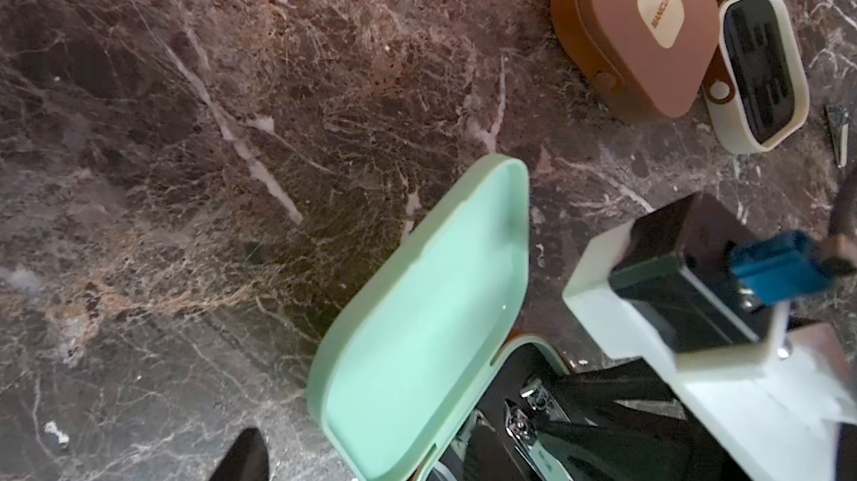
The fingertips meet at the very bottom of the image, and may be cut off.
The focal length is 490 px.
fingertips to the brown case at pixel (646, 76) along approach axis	213 mm
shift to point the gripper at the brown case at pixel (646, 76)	165 mm to the right / 10 mm up
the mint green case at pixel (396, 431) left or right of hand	right
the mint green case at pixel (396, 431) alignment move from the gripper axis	13 mm to the right / 79 mm down
